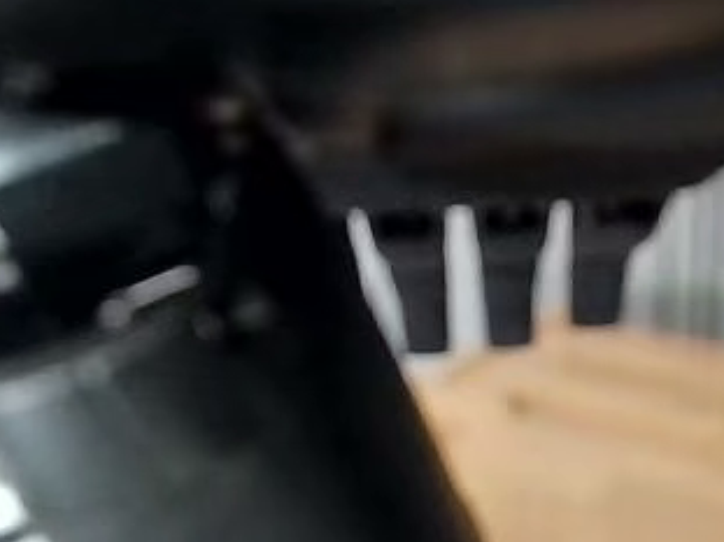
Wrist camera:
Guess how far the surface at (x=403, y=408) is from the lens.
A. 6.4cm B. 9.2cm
A
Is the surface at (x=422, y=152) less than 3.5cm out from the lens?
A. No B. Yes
A
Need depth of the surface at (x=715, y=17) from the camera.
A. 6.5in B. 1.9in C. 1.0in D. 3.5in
B
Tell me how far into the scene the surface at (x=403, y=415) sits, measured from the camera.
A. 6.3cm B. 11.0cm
A
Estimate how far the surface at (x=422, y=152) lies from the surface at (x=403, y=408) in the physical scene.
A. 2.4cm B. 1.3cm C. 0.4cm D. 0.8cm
A
